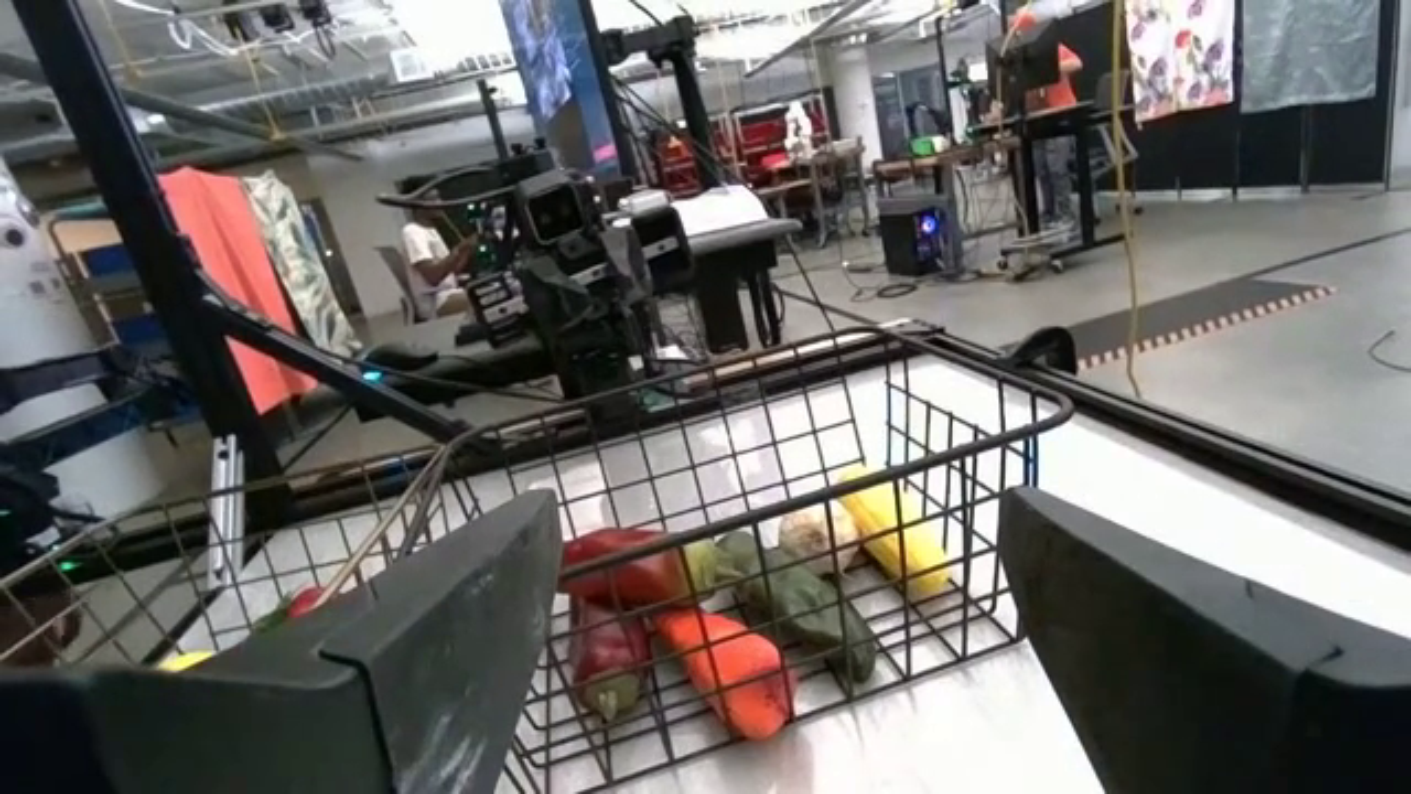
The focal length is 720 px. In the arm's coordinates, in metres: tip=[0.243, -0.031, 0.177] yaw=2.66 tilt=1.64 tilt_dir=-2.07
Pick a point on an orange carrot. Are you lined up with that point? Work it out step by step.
Orange carrot: pixel (726, 664)
Going straight down, the gripper lands: below the picture
Error right in the picture ≈ -0.039 m
Error up in the picture ≈ 0.177 m
Picture right, in the arm's axes = (cos(yaw), sin(yaw)) = (cos(2.66), sin(2.66)) = (-0.886, 0.463)
Picture up, in the arm's axes = (-sin(yaw), cos(yaw)) = (-0.463, -0.886)
Move = error right × picture right + error up × picture up = -0.039 × (-0.886, 0.463) + 0.177 × (-0.463, -0.886) = (-0.047, -0.175) m
Target = tip + move = (0.243, -0.031) + (-0.047, -0.175) = (0.196, -0.206) m
Length of the move = √((-0.047)² + (-0.175)²) = 0.181 m
Lined up (within 0.02 m)? 0.181 ≥ 0.02, so no
